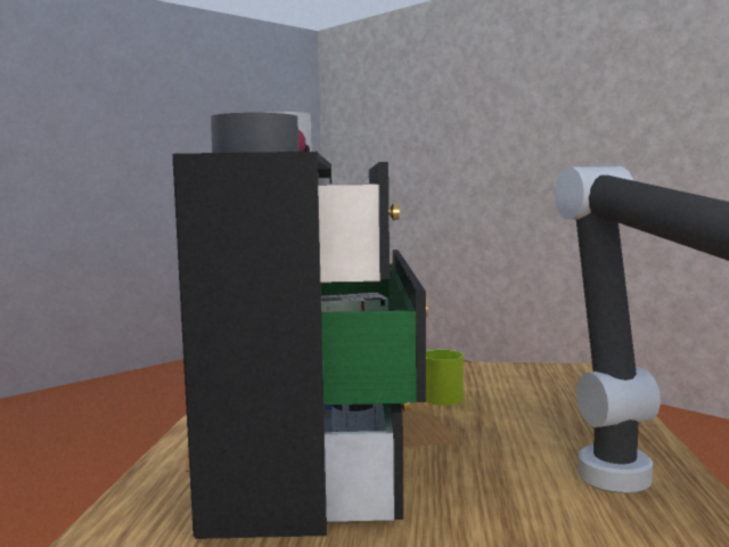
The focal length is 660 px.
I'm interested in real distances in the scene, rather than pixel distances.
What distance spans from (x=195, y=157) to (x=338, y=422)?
20.78 inches

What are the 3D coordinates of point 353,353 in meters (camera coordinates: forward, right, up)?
(0.805, -0.013, -0.098)

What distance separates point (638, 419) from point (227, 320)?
1.924 feet

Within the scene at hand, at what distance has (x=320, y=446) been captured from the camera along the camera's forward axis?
31.60 inches

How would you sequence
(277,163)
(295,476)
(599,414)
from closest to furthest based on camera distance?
(277,163), (295,476), (599,414)

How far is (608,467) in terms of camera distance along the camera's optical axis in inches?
36.24

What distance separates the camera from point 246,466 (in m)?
0.805

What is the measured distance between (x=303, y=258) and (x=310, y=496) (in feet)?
0.964

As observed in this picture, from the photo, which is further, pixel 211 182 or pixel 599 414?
pixel 599 414

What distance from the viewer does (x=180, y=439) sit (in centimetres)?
113.9

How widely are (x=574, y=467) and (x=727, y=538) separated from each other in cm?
23.7

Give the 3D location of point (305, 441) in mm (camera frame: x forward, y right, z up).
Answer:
(802, -71, -204)

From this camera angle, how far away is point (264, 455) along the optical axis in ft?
2.635

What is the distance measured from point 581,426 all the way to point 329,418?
44.6 centimetres

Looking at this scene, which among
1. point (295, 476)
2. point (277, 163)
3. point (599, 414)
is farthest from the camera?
point (599, 414)

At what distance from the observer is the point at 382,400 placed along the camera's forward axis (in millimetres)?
814

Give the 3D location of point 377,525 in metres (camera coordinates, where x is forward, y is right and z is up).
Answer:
(0.843, 0.017, -0.321)

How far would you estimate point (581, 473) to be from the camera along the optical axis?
3.139 feet

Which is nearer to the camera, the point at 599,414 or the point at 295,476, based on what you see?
the point at 295,476

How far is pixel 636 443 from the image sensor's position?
0.937 m

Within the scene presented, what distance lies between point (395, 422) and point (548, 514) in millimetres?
246

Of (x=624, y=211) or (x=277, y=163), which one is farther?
(x=624, y=211)

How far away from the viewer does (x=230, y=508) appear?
0.812 meters
